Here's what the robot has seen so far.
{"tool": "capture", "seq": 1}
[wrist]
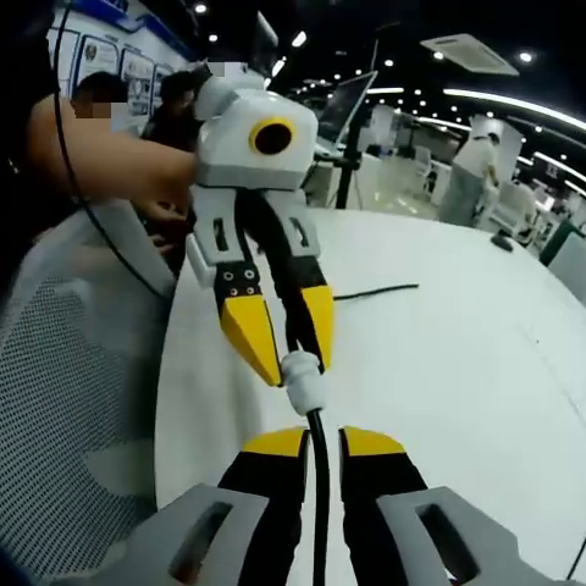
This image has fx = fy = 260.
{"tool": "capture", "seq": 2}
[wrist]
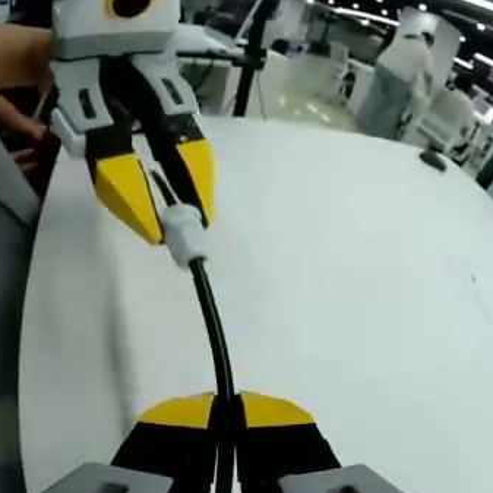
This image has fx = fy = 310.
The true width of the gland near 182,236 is 0.8 in.
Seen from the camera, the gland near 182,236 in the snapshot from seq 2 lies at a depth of 5.6 in.
